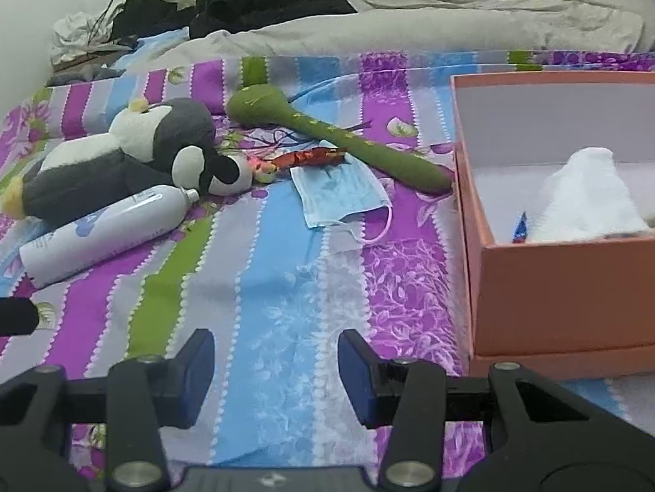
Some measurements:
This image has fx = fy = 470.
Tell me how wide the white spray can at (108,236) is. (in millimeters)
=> 57 mm
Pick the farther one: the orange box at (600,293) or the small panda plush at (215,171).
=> the small panda plush
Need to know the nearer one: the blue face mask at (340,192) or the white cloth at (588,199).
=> the white cloth
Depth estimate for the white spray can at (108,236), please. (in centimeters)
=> 52.9 cm
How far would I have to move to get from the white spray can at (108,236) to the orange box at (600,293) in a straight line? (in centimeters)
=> 49.4 cm
